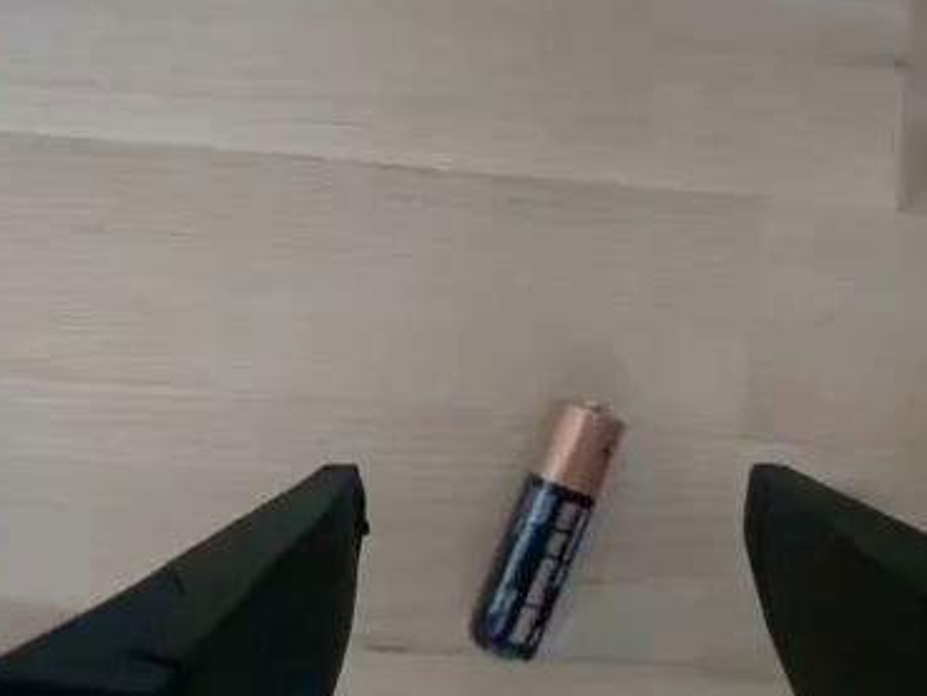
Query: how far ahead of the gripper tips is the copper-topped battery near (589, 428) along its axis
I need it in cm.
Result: 4.9 cm.
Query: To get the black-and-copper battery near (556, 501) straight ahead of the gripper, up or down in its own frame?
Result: Down.
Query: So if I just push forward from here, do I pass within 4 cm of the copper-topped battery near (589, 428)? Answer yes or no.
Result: Yes.
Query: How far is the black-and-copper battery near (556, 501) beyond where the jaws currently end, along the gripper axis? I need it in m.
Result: 0.041 m.
